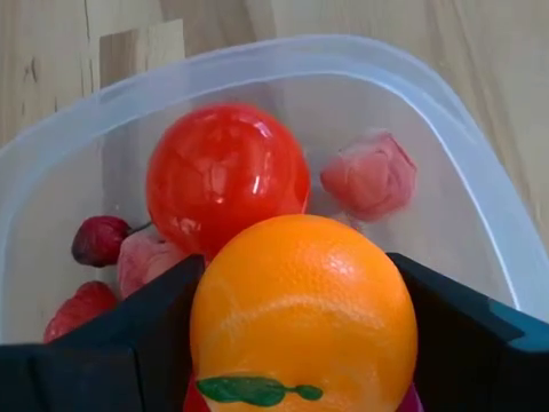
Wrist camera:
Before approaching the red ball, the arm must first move 2.1 cm to the left and 2.9 cm up.
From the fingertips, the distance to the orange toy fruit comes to 4.2 cm.
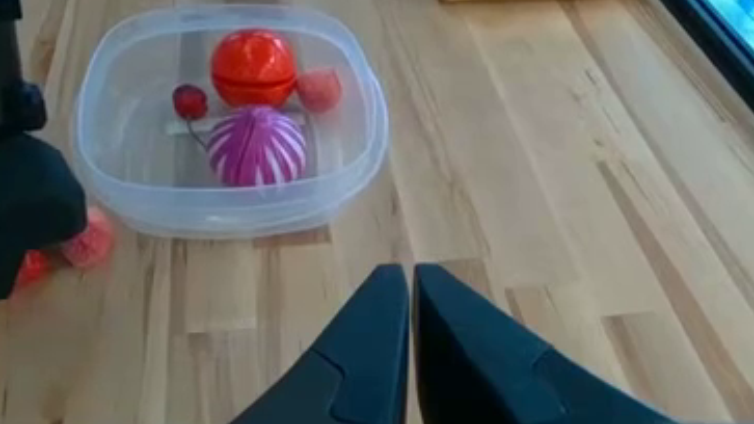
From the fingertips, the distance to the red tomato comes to 32.5 cm.
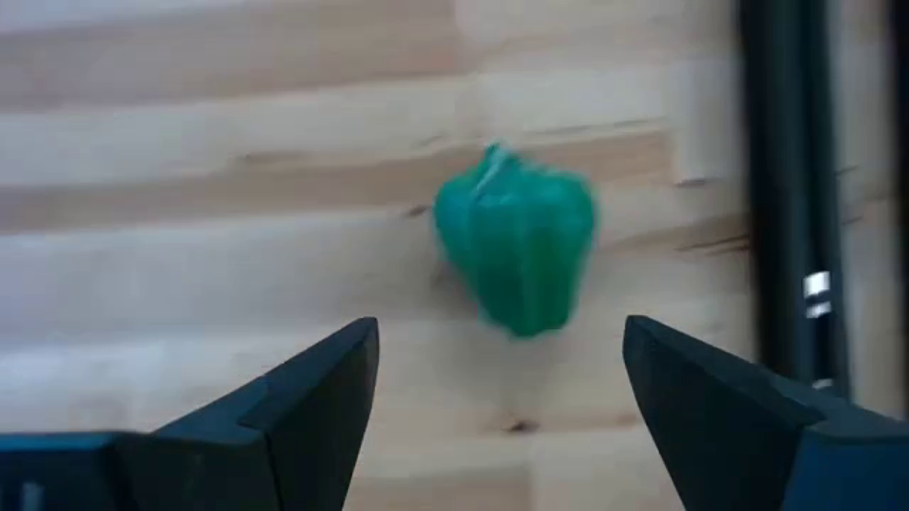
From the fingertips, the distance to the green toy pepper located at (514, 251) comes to 3.4 cm.
